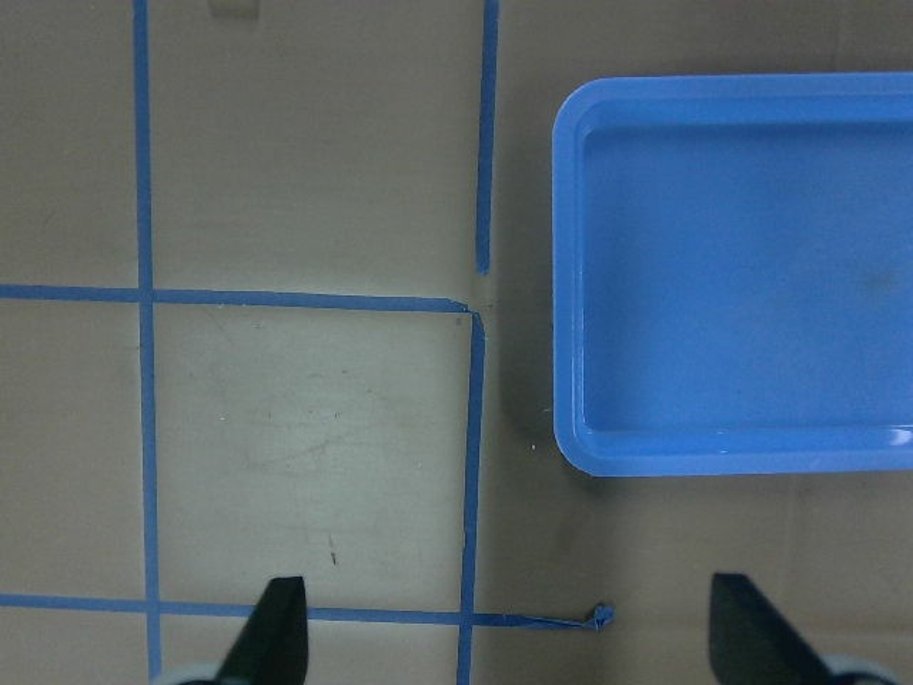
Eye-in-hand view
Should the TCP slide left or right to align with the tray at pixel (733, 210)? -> right
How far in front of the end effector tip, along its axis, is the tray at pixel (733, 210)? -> roughly 323 mm
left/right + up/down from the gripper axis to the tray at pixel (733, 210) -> 178 mm to the right, then 117 mm up
